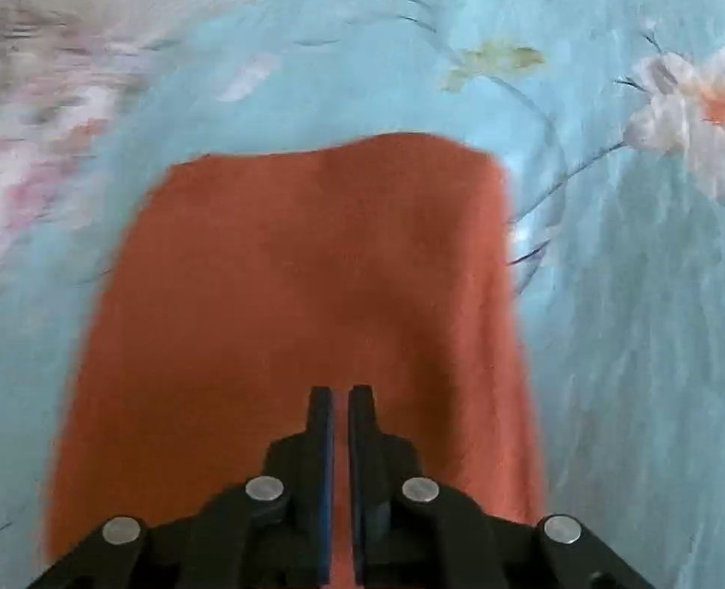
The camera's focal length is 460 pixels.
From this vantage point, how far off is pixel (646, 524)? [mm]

106 mm.

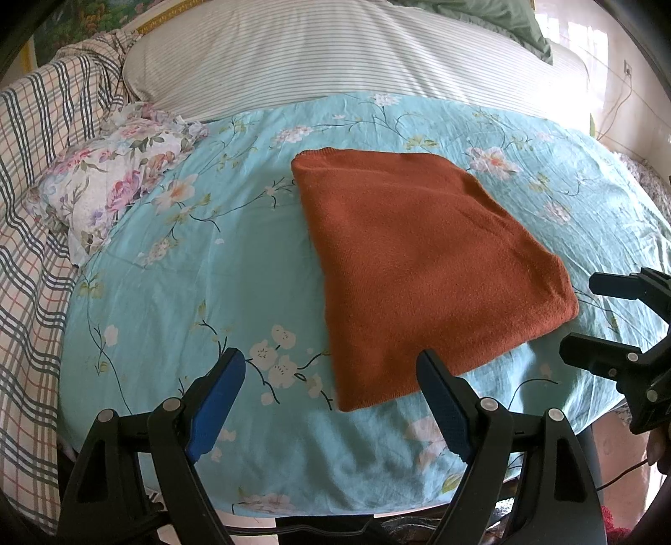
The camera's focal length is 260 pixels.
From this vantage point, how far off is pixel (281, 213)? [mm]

308 mm.

